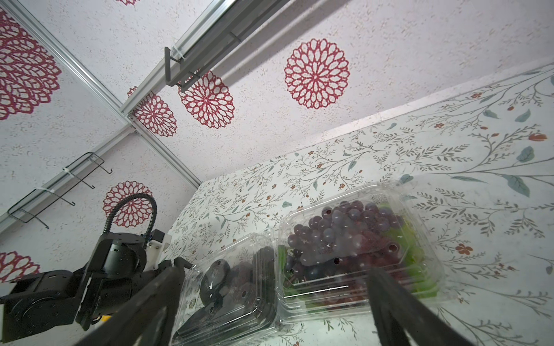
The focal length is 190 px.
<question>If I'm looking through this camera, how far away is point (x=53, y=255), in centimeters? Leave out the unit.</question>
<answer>58.7</answer>
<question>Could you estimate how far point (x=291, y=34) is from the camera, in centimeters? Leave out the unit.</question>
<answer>47.4</answer>
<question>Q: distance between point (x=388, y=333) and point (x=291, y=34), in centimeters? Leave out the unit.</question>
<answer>54.1</answer>
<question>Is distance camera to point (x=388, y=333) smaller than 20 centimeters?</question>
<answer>yes</answer>
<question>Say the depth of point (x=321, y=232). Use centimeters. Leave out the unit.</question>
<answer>28.8</answer>
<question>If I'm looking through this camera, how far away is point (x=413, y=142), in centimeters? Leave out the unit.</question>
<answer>40.6</answer>
